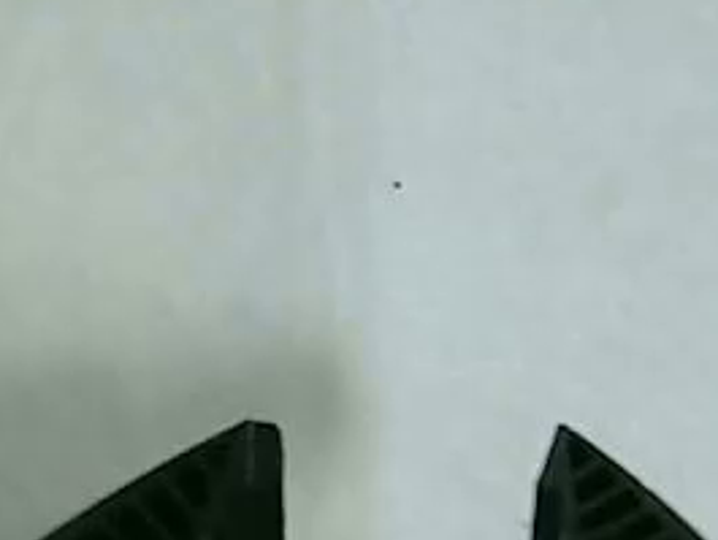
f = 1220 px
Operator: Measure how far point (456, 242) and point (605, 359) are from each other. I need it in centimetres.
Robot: 2.5 cm
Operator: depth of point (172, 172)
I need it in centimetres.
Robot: 14.2 cm
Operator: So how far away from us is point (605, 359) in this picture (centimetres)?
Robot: 15.8 cm
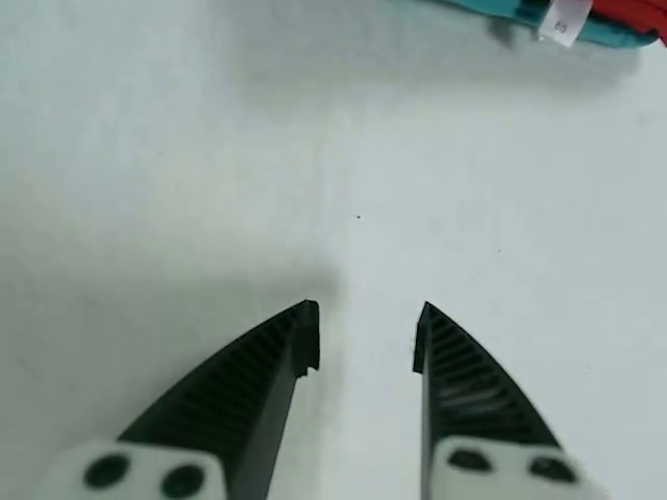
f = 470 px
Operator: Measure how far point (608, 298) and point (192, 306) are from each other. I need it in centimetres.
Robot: 15.6 cm
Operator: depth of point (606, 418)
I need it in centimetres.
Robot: 18.0 cm
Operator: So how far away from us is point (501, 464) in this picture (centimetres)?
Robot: 7.5 cm
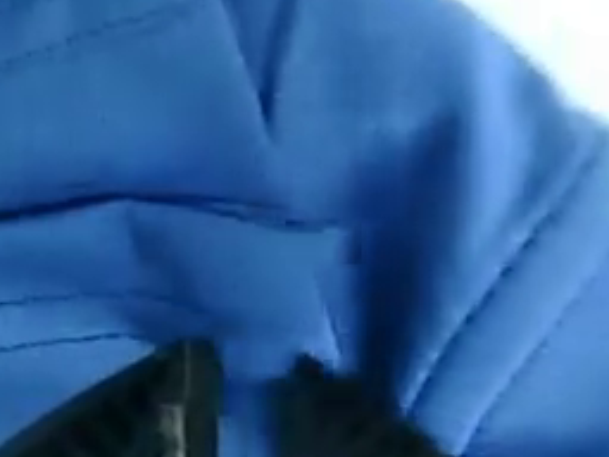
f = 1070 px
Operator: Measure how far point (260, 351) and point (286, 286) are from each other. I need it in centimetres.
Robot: 0.9 cm
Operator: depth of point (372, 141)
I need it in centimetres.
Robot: 12.7 cm
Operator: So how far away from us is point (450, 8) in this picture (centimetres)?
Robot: 12.2 cm
